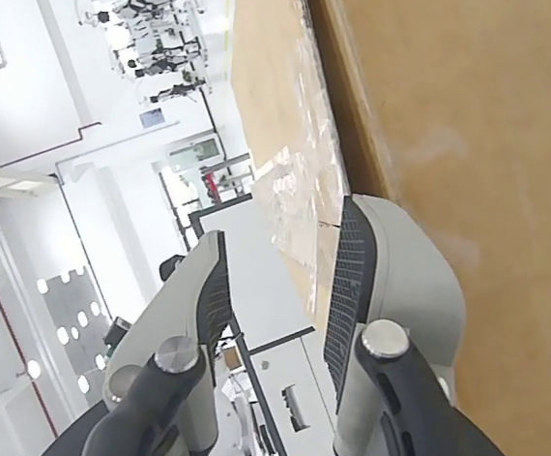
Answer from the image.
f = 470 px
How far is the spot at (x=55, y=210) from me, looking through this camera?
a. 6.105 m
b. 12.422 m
a
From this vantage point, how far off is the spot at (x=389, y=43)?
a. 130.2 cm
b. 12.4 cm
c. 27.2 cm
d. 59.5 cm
b
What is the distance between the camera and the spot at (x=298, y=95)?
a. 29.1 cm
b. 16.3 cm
b
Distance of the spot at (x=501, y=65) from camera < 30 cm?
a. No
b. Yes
b
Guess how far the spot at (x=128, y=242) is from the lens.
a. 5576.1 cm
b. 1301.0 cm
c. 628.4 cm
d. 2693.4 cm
c
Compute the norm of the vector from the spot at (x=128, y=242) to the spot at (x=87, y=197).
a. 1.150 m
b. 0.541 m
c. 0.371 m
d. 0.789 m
d
